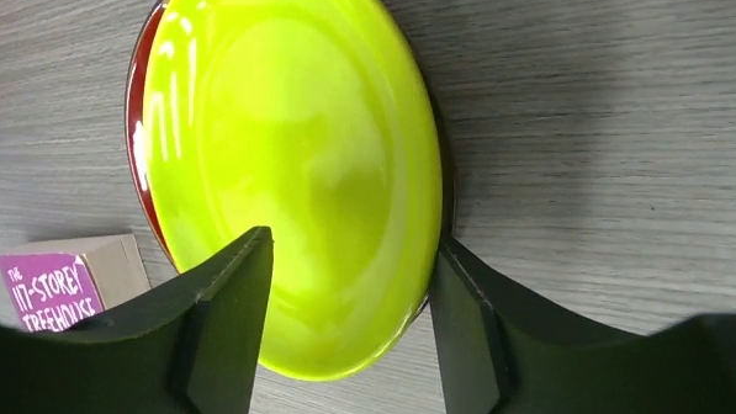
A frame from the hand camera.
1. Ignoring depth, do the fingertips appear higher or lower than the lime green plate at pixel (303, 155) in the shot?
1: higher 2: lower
2
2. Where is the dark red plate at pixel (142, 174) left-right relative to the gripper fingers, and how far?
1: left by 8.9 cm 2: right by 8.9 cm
1
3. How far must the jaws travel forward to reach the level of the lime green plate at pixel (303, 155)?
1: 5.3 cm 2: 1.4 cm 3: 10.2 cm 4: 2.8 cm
4
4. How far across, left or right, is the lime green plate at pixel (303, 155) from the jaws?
left by 1.5 cm
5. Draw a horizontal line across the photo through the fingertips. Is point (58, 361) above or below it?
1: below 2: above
1
